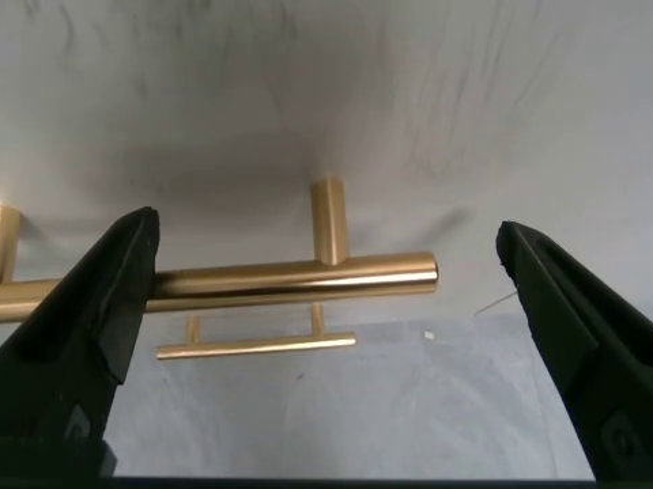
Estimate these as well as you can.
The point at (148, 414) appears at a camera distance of 48.3 centimeters.
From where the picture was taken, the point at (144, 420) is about 48.1 centimeters away.
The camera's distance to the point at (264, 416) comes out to 48.5 centimeters.
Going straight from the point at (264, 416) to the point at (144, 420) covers 13.3 centimeters.
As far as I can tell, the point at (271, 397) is 49.0 centimeters from the camera.
